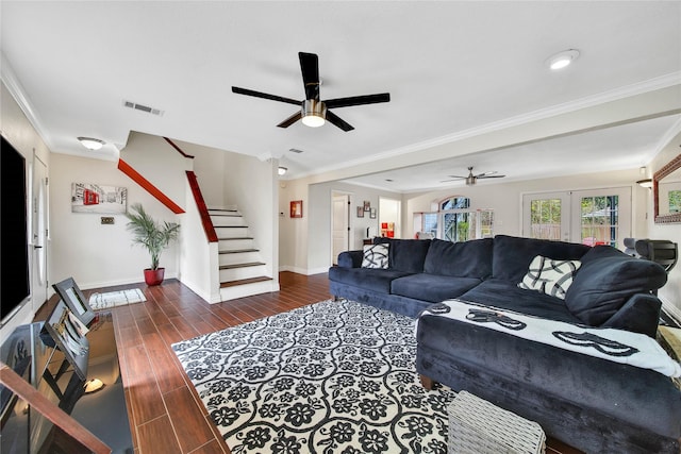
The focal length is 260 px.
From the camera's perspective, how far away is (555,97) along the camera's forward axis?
2.32 metres

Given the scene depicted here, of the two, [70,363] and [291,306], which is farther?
[291,306]

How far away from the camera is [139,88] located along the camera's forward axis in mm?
2252

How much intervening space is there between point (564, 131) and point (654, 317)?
6.17ft

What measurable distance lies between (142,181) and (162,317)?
8.03 feet

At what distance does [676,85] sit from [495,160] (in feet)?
8.69

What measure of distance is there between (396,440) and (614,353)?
112 cm

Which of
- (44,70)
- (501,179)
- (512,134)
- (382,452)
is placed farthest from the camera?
(501,179)

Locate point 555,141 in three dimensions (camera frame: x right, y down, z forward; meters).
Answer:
(3.05, -1.20, 3.65)

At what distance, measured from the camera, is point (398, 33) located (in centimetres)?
159

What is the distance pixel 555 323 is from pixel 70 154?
254 inches

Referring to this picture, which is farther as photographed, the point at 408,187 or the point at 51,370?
the point at 408,187

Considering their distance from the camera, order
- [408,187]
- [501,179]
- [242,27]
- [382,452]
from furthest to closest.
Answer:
[408,187]
[501,179]
[242,27]
[382,452]

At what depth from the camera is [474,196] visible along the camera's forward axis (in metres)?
7.12

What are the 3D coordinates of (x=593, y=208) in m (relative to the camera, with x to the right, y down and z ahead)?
(5.26, -0.38, 5.37)

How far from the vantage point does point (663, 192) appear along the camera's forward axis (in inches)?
142

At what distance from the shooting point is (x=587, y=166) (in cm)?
503

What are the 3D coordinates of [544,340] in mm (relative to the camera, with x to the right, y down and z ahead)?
(1060, 592, 1343)

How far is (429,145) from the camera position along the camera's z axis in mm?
3494

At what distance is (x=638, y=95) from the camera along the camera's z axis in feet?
7.01

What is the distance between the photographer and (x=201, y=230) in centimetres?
397

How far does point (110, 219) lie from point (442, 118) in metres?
5.54

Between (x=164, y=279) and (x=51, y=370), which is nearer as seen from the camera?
(x=51, y=370)
